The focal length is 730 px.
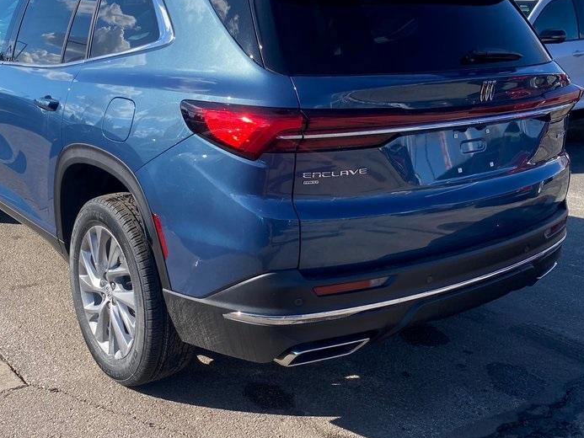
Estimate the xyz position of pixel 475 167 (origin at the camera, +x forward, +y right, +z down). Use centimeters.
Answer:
(292, 72, -21)

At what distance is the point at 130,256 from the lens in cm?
298

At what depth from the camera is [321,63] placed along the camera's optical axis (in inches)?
101

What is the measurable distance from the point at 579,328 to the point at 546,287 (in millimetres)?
570

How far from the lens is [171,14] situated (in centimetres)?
294

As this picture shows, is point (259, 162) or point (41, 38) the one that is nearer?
point (259, 162)

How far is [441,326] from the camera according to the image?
161 inches

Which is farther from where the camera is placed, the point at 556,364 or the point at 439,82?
the point at 556,364

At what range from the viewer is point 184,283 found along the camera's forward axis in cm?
274

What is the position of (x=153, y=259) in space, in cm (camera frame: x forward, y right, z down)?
(292, -55, 16)

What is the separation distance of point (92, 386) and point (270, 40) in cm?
179

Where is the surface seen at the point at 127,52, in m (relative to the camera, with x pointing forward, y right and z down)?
(3.14, -0.72, -0.73)

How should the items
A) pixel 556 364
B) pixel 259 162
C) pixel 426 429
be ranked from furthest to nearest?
pixel 556 364
pixel 426 429
pixel 259 162

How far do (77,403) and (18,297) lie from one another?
128 cm

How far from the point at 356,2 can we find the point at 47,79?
1741 millimetres

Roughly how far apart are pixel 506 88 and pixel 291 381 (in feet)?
5.32

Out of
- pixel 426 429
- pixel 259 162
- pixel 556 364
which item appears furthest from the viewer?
pixel 556 364

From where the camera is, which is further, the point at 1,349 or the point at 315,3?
the point at 1,349

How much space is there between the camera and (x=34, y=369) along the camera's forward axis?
3450 millimetres

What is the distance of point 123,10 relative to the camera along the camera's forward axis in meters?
3.28

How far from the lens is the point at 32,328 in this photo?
12.6 ft

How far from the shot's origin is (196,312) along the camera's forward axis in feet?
8.99

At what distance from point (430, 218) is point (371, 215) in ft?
0.92
